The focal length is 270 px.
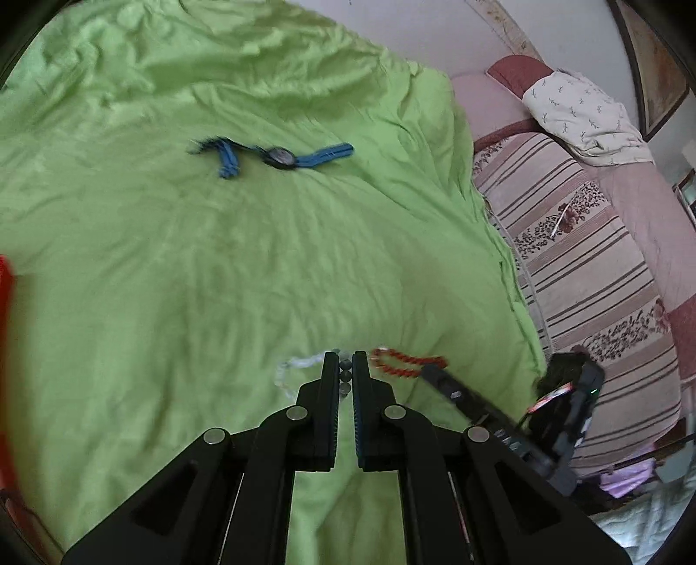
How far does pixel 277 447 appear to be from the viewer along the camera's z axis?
62 mm

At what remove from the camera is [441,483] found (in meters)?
0.048

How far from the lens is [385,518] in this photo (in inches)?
6.52

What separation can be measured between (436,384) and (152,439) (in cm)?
22.1

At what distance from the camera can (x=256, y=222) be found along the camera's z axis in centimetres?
25.4

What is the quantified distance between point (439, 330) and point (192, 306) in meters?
0.265

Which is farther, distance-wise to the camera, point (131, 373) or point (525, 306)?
point (525, 306)

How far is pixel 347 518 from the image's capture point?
0.154m

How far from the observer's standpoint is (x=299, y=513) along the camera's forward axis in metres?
0.142

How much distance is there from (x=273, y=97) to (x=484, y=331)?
463mm

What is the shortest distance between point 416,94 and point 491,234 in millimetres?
319

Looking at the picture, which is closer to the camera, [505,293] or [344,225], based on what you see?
[344,225]

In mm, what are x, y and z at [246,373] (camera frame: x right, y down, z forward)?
(-75, 62, 186)

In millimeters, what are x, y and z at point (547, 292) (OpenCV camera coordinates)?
(387, 3, 409)

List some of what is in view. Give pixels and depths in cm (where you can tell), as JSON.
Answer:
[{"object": "striped floral mattress", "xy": [587, 270]}, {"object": "pale bead bracelet", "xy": [287, 374]}, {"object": "green bedsheet", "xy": [174, 261], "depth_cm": 18.8}, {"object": "pillow", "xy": [579, 113]}, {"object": "blue-strapped watch", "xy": [279, 157], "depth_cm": 31.4}]

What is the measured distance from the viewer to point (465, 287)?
0.381 meters

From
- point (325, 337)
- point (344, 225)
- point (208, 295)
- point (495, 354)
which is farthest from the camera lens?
point (495, 354)

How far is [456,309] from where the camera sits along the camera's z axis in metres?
0.348
